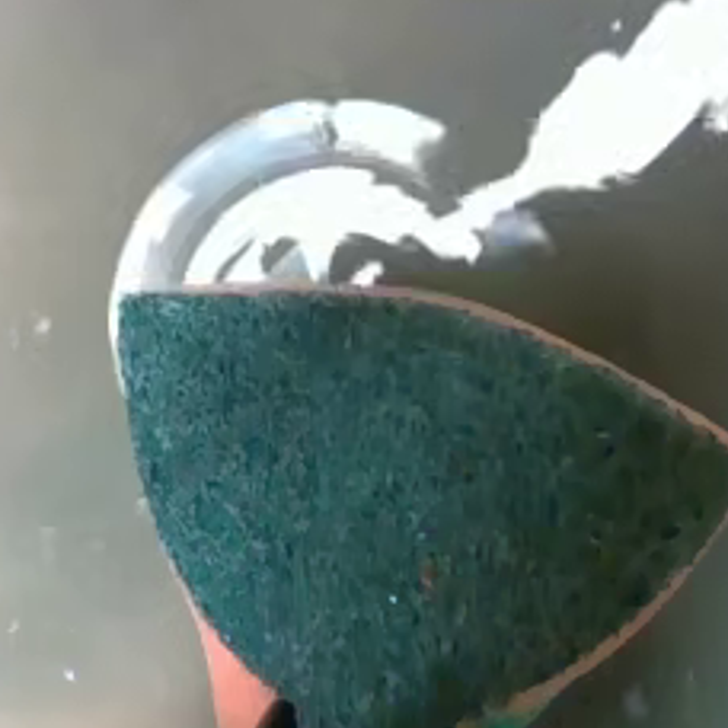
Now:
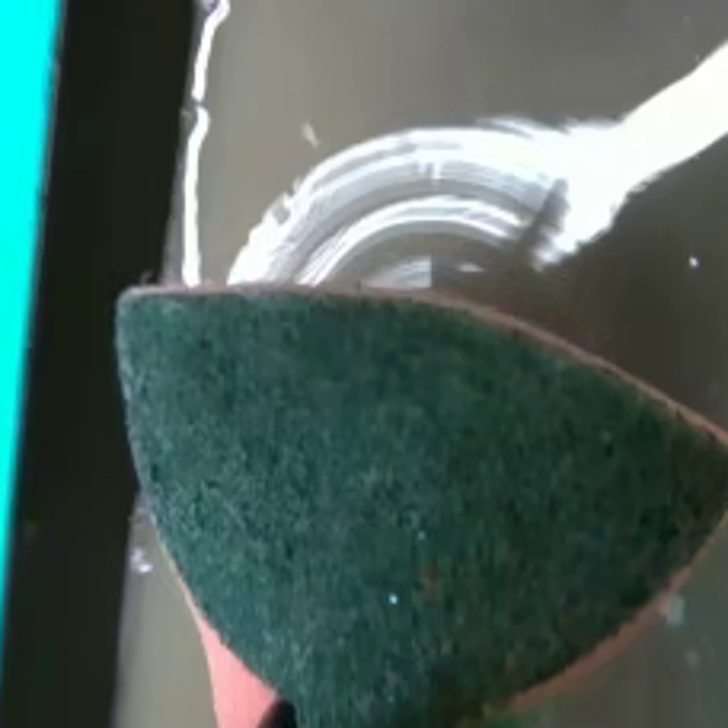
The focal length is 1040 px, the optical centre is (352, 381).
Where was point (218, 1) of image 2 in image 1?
out of view
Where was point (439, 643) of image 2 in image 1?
moved
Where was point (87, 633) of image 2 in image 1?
out of view
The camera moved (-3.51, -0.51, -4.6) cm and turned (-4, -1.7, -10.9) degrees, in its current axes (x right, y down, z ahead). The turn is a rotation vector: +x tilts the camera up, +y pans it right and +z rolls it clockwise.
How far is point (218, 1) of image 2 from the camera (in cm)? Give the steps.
In image 1: out of view, so can't triangulate
Depth by eye ≈ 19.0 cm
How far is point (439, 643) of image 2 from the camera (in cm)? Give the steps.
In image 1: it moved, so can't triangulate
Depth by eye ≈ 8.6 cm
